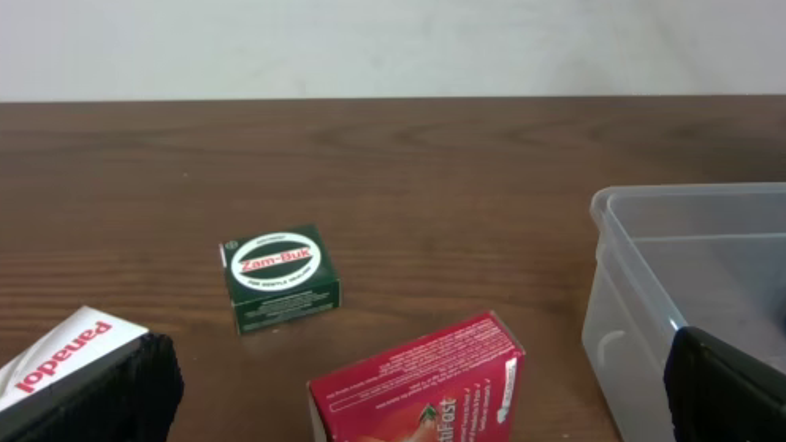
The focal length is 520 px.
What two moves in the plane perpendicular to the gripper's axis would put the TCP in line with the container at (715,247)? Move the gripper 17.2 centimeters right and 9.2 centimeters down.
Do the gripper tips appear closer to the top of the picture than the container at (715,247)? No.
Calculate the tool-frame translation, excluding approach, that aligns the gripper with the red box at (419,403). The in-plane displacement from the gripper axis to the red box at (419,403) amounts to 0.3 centimeters right and 9.2 centimeters down.
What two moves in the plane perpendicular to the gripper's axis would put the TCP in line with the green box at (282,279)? Shift 7.8 centimeters left and 12.3 centimeters down.
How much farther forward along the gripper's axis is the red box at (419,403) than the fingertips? About 6.7 centimeters along the axis.
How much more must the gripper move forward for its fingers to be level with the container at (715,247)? Close to 17.1 centimeters.
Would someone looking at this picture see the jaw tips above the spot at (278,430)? Yes.
